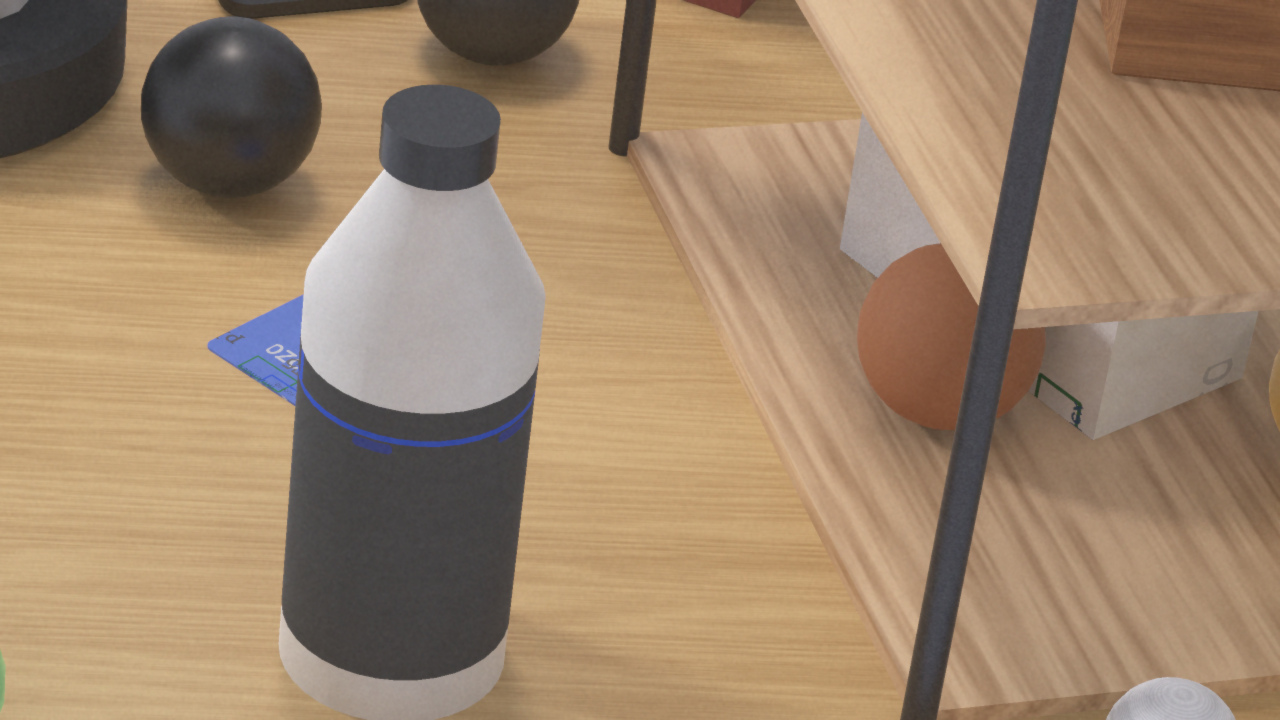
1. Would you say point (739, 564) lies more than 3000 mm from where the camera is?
nope
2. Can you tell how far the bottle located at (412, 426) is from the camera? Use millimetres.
1020 mm
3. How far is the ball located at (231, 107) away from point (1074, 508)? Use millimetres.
291 mm
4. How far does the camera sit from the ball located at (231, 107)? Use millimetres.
1242 mm
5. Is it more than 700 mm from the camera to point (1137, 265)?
yep
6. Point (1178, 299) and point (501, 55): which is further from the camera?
point (501, 55)
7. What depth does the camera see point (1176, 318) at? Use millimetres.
1204 mm
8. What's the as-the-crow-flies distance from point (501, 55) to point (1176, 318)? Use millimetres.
268 mm
